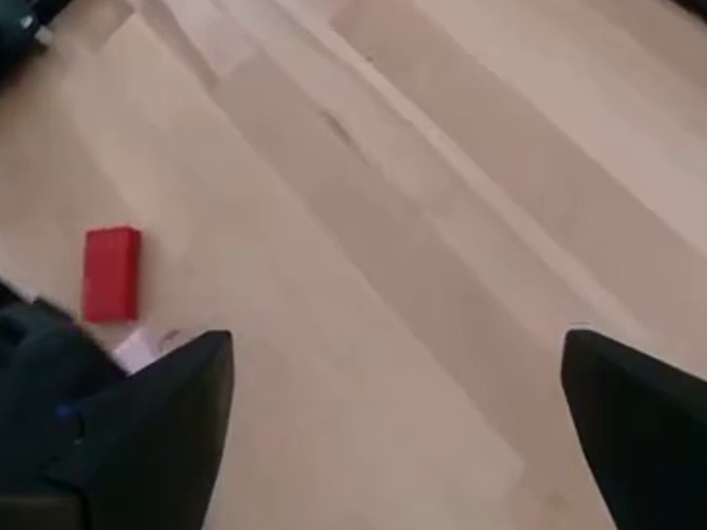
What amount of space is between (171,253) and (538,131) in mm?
248

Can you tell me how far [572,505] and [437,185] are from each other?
18.9 cm

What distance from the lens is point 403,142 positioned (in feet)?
1.29

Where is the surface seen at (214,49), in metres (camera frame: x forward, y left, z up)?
(0.449, 0.100, 0.156)

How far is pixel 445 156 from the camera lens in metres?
0.38

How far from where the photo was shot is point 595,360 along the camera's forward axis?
0.312 ft

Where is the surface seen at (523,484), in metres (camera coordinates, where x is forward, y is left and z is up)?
(0.332, -0.089, -0.114)

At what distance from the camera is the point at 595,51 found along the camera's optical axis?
1.212ft

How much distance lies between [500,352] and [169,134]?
10.67 inches

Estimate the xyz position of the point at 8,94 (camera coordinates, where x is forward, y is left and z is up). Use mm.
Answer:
(499, 278, 138)

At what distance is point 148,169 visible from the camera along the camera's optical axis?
0.44 meters

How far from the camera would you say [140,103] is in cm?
45.8

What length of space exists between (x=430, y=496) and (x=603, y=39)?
0.919 ft

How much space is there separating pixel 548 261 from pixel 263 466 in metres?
0.20

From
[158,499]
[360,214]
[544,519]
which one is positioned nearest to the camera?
[158,499]

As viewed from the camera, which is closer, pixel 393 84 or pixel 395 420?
pixel 395 420

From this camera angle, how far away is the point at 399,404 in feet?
1.18

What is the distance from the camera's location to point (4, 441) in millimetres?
206

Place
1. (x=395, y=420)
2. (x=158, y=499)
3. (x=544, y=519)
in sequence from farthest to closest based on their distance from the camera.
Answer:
(x=395, y=420) > (x=544, y=519) > (x=158, y=499)

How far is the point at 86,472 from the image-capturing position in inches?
2.40

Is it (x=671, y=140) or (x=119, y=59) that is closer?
(x=671, y=140)

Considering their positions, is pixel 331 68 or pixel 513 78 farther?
pixel 331 68

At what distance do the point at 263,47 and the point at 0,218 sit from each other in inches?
9.37
